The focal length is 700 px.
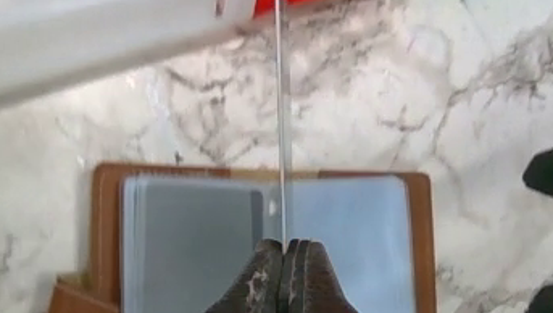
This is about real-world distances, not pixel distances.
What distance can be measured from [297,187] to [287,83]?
0.160 feet

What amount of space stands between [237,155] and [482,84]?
16.1 cm

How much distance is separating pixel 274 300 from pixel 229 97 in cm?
20.4

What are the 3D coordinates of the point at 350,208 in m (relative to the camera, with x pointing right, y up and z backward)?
(0.033, -0.023, -0.309)

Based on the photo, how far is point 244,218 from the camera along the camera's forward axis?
0.944 ft

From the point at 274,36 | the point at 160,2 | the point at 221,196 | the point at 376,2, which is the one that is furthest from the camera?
the point at 376,2

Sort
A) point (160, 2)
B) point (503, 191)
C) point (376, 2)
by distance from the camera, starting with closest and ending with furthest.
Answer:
point (160, 2) < point (376, 2) < point (503, 191)

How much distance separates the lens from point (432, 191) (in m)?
0.356

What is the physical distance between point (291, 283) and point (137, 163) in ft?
0.550

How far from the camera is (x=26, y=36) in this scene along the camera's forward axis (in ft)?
0.738

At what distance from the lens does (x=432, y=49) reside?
0.368 metres

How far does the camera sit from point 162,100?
288 millimetres

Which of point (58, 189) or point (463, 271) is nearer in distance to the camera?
point (58, 189)

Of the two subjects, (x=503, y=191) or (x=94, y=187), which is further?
(x=503, y=191)

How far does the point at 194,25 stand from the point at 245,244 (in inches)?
3.52

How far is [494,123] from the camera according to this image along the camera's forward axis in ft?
1.267

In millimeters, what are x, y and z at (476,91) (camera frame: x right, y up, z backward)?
(112, 36, -382)

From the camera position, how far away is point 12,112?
0.848ft

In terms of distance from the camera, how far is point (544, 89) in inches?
16.21

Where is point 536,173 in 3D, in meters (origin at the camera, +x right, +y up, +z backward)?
(0.090, -0.006, -0.235)

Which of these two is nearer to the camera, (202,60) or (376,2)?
(202,60)

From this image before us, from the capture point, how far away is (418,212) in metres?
0.324

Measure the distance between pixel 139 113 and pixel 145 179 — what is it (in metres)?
0.031
